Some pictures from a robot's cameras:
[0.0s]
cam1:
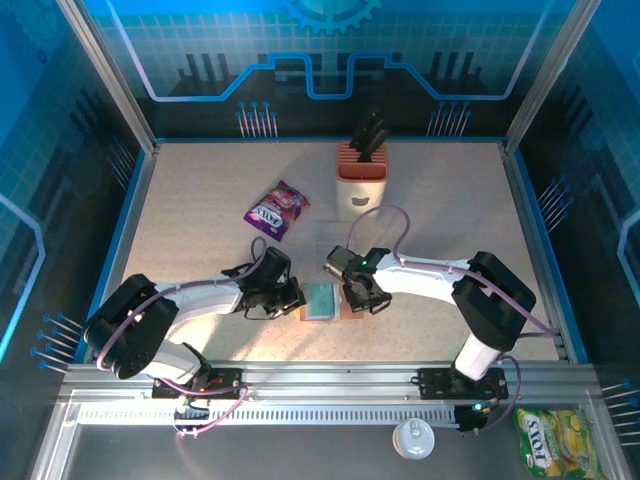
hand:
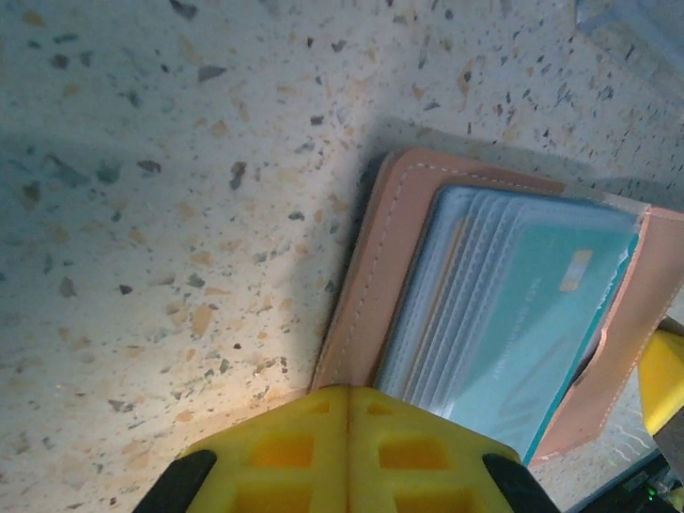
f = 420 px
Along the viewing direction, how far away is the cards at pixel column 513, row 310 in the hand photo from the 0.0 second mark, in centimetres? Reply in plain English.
Somewhere near 8.8 cm.
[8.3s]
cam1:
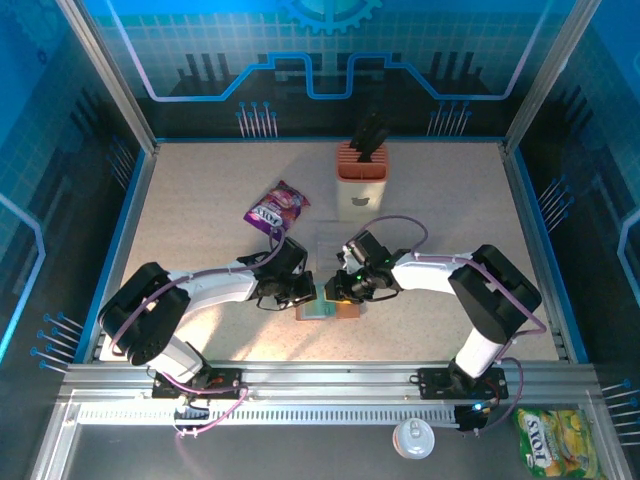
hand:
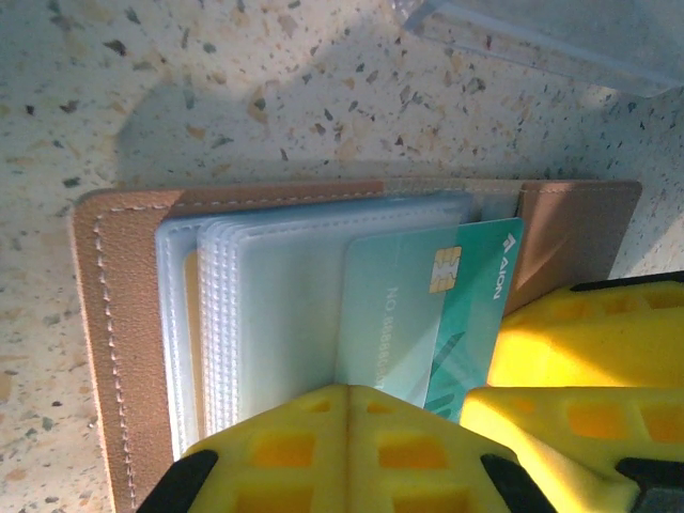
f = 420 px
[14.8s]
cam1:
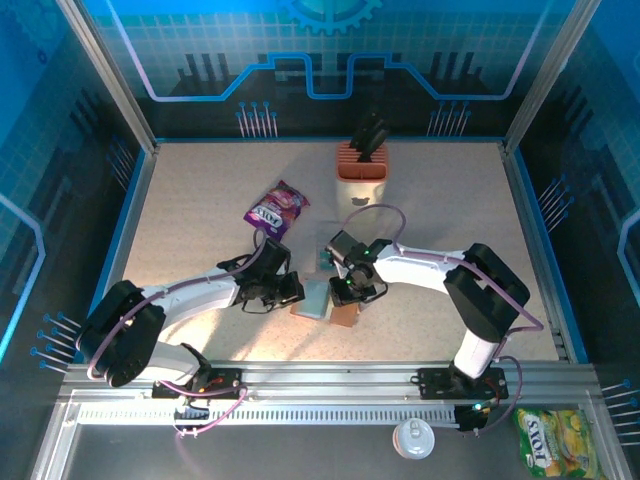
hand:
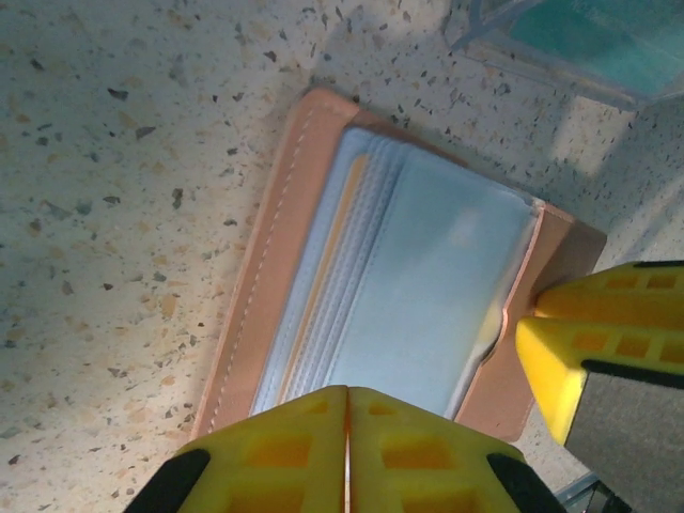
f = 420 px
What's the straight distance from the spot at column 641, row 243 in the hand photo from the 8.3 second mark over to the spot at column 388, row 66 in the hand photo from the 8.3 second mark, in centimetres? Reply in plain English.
14.9 cm or so.
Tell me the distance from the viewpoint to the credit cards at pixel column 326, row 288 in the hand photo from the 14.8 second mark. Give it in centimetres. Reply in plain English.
About 11.0 cm.
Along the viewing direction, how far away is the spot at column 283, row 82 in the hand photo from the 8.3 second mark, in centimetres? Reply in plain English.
I'd say 7.5 cm.
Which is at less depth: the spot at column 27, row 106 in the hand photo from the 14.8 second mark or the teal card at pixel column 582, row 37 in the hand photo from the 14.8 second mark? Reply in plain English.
The spot at column 27, row 106 in the hand photo from the 14.8 second mark, it seems.
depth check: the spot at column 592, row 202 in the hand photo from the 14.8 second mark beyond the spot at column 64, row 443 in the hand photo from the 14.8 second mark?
Yes
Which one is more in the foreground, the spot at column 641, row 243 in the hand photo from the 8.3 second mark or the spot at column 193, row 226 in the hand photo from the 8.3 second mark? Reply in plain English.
The spot at column 193, row 226 in the hand photo from the 8.3 second mark sits closer.
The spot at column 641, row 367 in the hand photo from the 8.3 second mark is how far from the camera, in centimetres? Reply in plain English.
Approximately 10.5 cm.
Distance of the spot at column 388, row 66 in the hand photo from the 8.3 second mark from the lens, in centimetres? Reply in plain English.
The camera is 8.4 cm from the spot at column 388, row 66 in the hand photo from the 8.3 second mark.
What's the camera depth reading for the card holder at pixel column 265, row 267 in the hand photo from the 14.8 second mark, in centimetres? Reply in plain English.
It's about 10.3 cm away.
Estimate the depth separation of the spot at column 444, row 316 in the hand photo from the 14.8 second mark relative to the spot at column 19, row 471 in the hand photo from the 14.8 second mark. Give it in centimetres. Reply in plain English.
4.6 cm, approximately.
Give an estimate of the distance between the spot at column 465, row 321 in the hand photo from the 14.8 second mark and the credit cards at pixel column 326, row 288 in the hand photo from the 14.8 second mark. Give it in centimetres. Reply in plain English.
It comes to 5.8 cm.
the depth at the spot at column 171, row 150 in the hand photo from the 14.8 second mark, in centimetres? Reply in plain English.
The spot at column 171, row 150 in the hand photo from the 14.8 second mark sits about 8.3 cm away.
